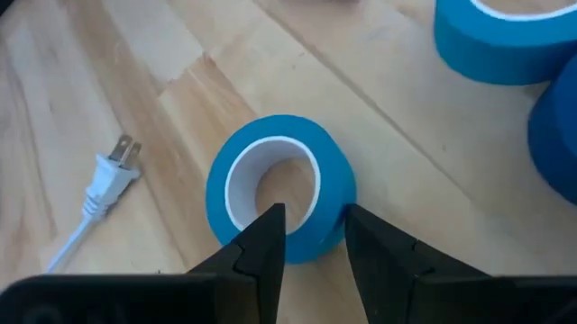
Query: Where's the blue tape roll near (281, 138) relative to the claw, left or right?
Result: left
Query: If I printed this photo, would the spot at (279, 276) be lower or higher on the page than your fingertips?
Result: lower
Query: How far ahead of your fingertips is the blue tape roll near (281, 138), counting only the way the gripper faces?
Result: 22mm
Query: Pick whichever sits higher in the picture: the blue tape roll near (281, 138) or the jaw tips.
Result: the blue tape roll near (281, 138)
